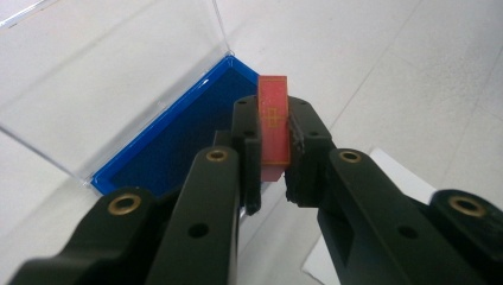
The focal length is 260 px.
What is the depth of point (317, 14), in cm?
25.1
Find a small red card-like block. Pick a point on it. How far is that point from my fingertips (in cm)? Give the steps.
Where the fingertips would meet: at (262, 131), depth: about 10.8 cm
Small red card-like block: at (273, 92), depth: about 10.7 cm
Ahead = object depth - fingertip depth = 10.7 - 10.8 = -0.1 cm
Right of the fingertips: about 0.4 cm
Down from the fingertips: about -1.6 cm
Distance = sqrt(ahead^2 + right^2 + down^2) = sqrt((-0.1)^2 + 0.4^2 + (-1.6)^2) = 1.7 cm
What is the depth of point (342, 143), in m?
0.199
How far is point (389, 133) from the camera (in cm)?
20.7
